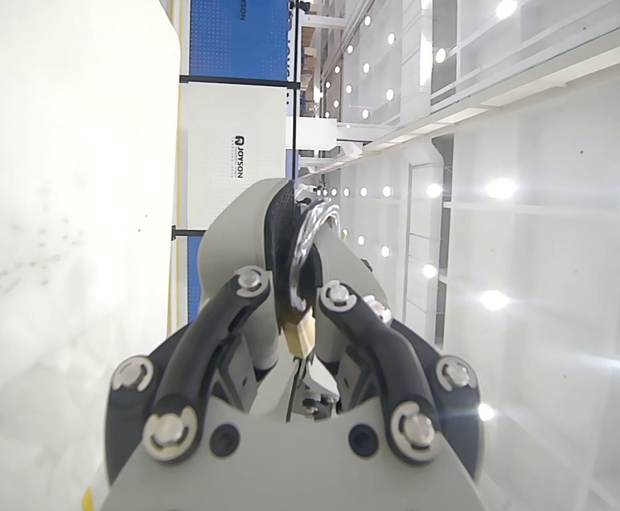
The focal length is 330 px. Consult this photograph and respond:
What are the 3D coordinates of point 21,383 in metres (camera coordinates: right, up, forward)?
(-0.205, -0.092, 0.226)

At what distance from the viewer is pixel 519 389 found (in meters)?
7.97

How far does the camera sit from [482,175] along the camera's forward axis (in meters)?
8.28

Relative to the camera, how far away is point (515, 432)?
8137 mm

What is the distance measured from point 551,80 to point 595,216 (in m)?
2.79

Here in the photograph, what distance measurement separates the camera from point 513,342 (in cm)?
801.1

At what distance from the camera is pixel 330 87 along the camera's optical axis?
35.360 feet

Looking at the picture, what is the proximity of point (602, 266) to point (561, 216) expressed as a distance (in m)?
1.23

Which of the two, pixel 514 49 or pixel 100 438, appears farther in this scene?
pixel 514 49

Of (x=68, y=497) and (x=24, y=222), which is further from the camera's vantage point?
(x=68, y=497)

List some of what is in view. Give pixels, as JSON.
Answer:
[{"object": "steel shackle", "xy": [308, 240]}]

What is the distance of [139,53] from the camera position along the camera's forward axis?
0.37m

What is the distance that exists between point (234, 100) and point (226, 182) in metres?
0.78

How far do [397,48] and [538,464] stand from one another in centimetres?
1152.3

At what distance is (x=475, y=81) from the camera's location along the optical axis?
753.7cm

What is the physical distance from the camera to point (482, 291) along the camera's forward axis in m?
8.62

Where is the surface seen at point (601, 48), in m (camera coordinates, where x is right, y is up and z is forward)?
(4.673, 3.249, 4.598)

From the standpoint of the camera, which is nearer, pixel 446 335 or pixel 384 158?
pixel 446 335
